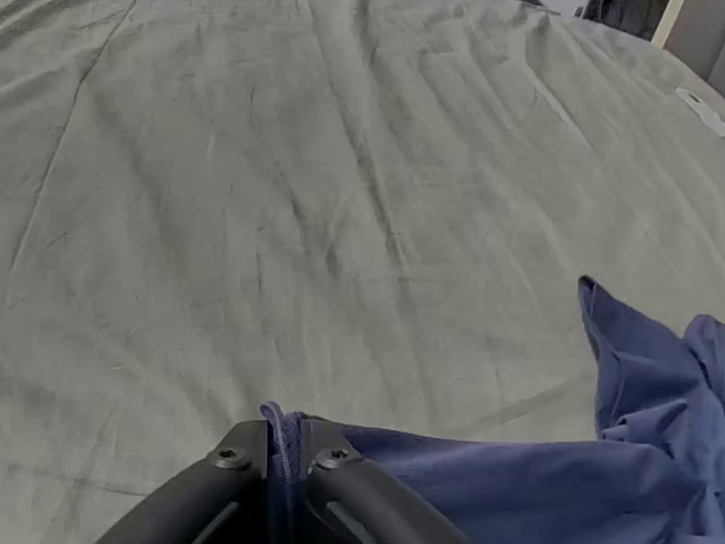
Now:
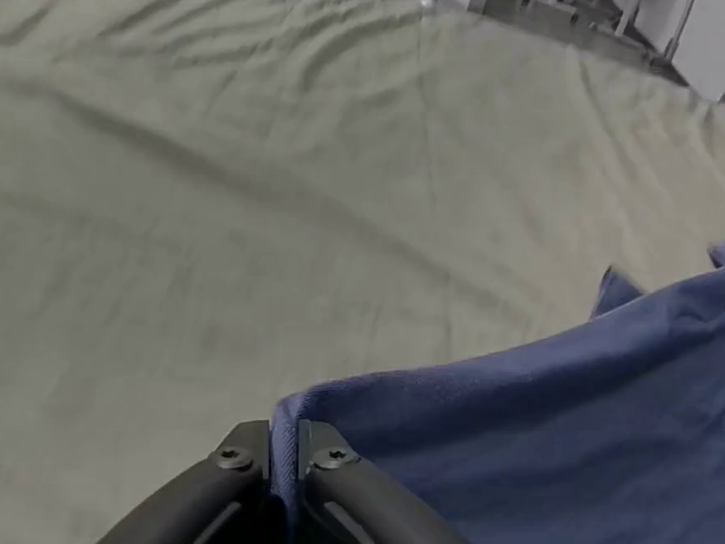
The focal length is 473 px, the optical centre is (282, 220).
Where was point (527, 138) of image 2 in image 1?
[223, 100]
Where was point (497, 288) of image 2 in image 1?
[62, 375]
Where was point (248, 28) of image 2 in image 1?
out of view
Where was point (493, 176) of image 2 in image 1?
[134, 174]
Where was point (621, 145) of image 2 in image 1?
[389, 82]
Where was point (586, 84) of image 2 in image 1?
[361, 11]
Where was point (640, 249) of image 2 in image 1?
[379, 245]
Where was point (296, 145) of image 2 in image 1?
out of view
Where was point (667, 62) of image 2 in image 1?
out of view
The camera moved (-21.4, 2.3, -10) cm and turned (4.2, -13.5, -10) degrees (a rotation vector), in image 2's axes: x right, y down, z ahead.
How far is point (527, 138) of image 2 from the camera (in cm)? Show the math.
In image 1: (223, 100)
Lens distortion: too large to triangulate
Estimated depth ≈ 47.3 cm
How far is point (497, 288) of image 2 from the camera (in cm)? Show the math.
In image 1: (62, 375)
Lens distortion: too large to triangulate
Estimated depth ≈ 30.7 cm
